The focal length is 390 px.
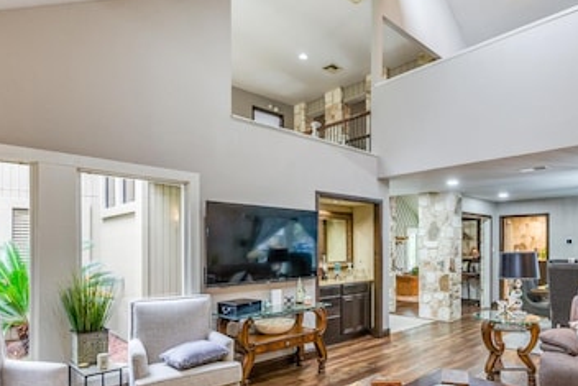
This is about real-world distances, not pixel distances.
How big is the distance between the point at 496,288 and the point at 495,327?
509 cm

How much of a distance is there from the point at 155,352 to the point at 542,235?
9270 millimetres

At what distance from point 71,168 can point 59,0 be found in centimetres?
125

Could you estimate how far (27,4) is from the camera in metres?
3.33

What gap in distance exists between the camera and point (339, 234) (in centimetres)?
701

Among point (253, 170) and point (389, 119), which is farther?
point (389, 119)

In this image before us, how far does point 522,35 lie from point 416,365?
12.2 ft

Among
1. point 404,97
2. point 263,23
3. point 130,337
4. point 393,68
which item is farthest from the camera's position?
point 393,68

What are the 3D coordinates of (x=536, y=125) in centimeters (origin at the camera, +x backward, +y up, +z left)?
(-380, 68, -256)

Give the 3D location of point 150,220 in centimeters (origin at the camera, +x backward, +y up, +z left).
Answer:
(-414, -32, 132)

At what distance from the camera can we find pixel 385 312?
546 centimetres

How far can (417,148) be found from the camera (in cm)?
500

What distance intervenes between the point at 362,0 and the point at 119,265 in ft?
15.1

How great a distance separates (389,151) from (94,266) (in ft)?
12.3

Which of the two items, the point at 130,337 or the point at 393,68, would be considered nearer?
the point at 130,337

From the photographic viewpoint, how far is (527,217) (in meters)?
8.45

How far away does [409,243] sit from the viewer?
923 centimetres

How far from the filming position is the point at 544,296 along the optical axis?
540 cm

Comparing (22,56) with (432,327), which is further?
(432,327)

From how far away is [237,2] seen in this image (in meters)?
5.78

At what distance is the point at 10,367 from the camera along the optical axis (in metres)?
2.71

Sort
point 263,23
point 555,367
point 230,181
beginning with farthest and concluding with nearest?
point 263,23, point 230,181, point 555,367

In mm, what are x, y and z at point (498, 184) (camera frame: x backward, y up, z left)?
(-6052, 125, -3472)
